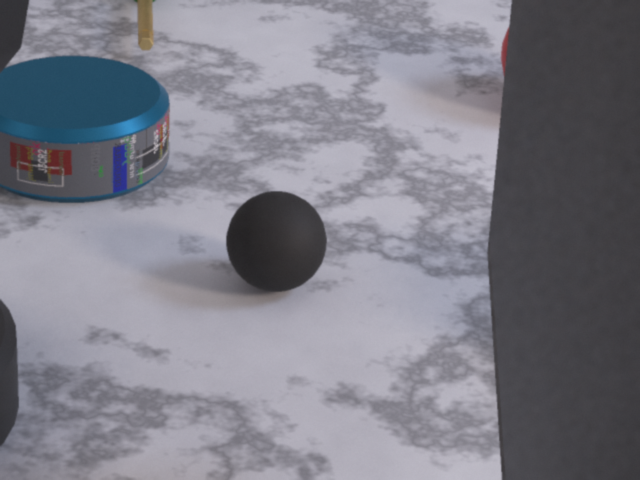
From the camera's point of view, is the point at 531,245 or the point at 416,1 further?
the point at 416,1

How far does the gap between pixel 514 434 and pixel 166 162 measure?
0.393 meters

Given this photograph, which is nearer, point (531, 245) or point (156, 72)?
point (531, 245)

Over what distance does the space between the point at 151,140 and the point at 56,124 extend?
0.043 meters

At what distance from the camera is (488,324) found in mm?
786

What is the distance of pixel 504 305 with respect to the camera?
22.75 inches

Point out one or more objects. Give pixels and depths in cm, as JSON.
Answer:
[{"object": "ball", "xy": [276, 241], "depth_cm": 77.5}]

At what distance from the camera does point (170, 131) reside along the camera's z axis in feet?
3.035

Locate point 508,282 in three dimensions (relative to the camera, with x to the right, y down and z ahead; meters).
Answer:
(0.053, 0.012, 0.568)

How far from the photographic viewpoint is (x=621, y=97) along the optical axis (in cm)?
34.7

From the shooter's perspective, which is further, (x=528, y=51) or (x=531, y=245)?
(x=528, y=51)

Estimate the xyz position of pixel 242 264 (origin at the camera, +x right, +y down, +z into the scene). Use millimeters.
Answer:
(-30, 10, 783)

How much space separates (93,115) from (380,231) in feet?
0.431

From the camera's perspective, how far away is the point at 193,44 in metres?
1.015

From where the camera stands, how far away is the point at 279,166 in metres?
0.899

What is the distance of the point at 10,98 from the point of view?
2.841 feet

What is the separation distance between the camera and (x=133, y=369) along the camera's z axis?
74.5 centimetres

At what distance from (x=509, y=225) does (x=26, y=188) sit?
0.330 metres
